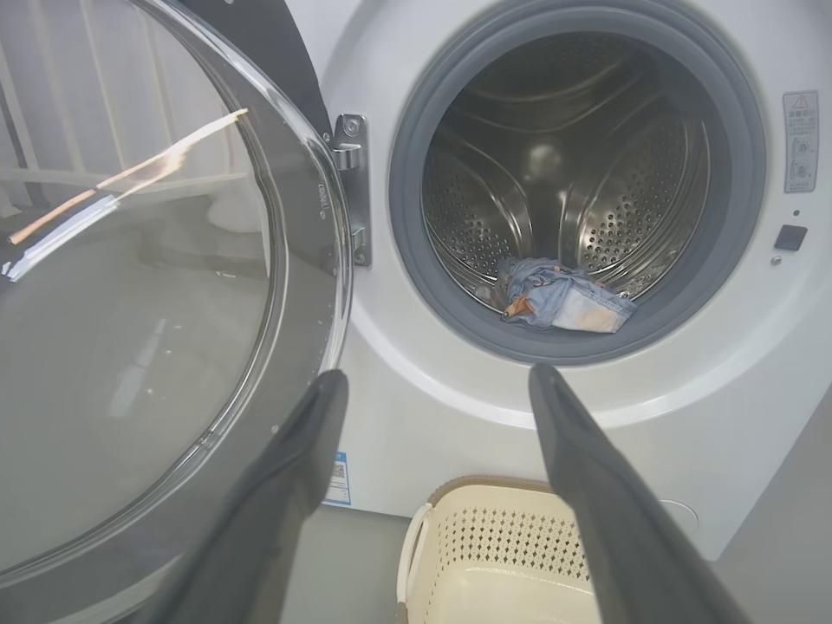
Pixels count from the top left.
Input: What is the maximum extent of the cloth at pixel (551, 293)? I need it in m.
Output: 0.143 m, roughly.
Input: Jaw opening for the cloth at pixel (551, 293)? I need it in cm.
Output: Somewhere near 6.6 cm.
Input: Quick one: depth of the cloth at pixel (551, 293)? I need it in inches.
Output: About 17.7 in from the camera.
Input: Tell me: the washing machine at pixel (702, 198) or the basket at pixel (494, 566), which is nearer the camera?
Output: The washing machine is the nearer one.
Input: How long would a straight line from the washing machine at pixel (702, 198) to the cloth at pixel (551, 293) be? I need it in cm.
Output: ~16.7 cm
